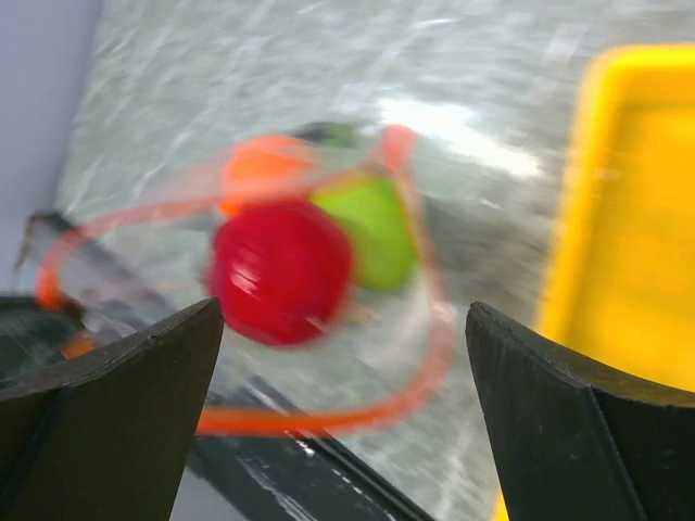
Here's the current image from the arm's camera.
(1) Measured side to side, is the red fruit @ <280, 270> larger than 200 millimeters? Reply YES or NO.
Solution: NO
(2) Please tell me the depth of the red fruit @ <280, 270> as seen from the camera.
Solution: Around 7.2 inches.
